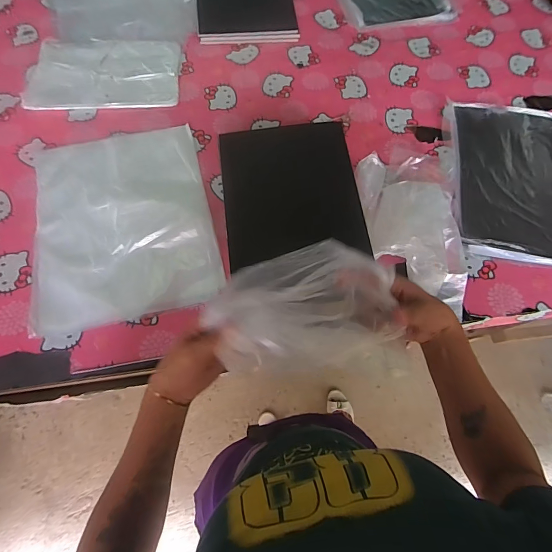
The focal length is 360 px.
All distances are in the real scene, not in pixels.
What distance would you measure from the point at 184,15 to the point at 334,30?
0.40 metres

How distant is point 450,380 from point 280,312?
24.4cm

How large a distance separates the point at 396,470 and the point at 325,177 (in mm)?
468

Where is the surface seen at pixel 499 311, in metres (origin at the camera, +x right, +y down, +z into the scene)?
(0.420, 0.068, 0.668)

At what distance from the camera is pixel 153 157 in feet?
2.48

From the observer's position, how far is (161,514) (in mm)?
412

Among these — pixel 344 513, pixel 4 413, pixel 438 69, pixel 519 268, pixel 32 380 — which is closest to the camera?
pixel 344 513

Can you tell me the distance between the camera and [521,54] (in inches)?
37.58

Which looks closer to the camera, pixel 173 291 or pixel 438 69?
pixel 173 291

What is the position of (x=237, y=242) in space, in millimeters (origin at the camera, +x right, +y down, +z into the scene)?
(-68, -59, 627)

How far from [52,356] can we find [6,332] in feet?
0.32

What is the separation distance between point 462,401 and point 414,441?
1.16m

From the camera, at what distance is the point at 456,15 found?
0.98 m

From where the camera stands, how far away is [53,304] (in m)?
0.63

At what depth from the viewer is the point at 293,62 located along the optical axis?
902 mm

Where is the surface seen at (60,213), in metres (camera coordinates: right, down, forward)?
(-0.428, -0.125, 0.703)

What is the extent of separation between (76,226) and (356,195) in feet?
1.78

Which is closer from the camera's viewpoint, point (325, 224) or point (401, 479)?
point (401, 479)

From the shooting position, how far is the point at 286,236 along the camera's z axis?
624 mm

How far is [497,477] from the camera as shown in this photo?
420 millimetres

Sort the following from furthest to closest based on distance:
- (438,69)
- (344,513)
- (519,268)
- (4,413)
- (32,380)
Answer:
(4,413) → (438,69) → (519,268) → (32,380) → (344,513)

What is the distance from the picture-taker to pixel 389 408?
148.2 cm

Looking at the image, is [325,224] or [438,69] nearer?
[325,224]
